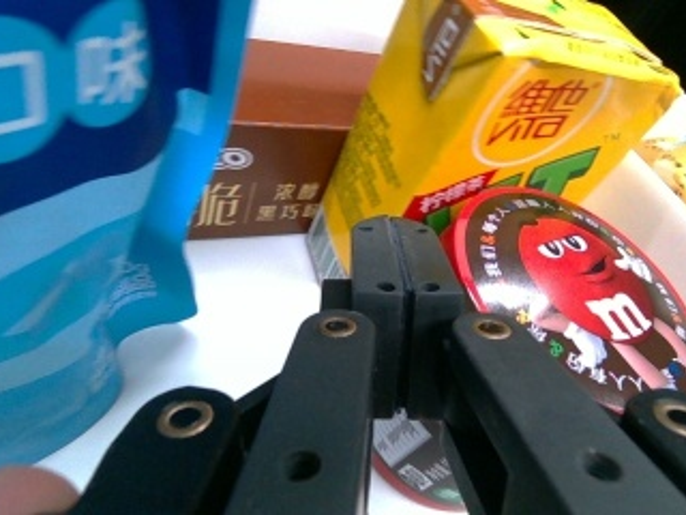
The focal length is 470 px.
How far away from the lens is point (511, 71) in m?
0.092

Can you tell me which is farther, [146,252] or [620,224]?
[620,224]

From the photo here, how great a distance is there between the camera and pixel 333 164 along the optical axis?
0.159 metres

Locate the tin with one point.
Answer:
[592,292]

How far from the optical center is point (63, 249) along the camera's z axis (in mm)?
71

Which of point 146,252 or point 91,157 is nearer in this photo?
point 91,157

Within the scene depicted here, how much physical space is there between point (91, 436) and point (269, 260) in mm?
79

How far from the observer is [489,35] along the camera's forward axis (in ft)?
0.296

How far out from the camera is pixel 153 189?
9.4cm

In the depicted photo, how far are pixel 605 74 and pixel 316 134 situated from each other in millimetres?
81

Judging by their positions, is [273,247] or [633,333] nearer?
[633,333]

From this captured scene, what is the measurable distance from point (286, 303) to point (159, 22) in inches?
4.36

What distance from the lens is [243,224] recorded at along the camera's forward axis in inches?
6.66

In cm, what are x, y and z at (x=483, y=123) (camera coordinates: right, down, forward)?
(3.1, -3.0, 10.2)

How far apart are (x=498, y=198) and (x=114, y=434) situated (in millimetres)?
117

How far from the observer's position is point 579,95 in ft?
0.344

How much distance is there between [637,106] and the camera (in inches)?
4.48

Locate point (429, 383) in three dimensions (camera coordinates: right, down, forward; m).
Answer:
(0.013, 0.019, 0.071)
